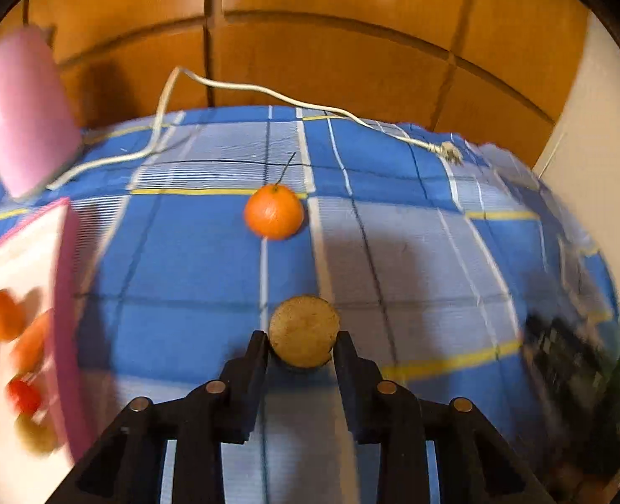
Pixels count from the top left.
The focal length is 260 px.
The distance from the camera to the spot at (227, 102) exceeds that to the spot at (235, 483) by 256 millimetres.
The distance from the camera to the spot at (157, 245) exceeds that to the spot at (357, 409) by 99 millimetres.
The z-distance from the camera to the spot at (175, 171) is 215 millimetres.
